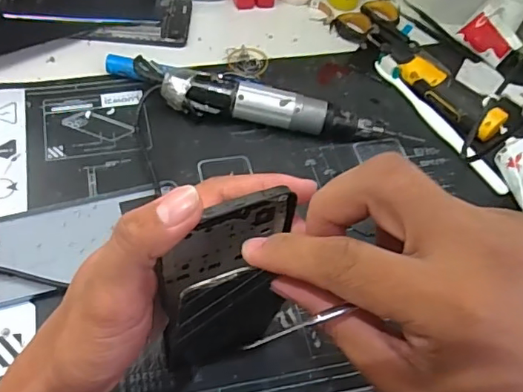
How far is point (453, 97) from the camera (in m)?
0.49
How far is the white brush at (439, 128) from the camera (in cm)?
49.5
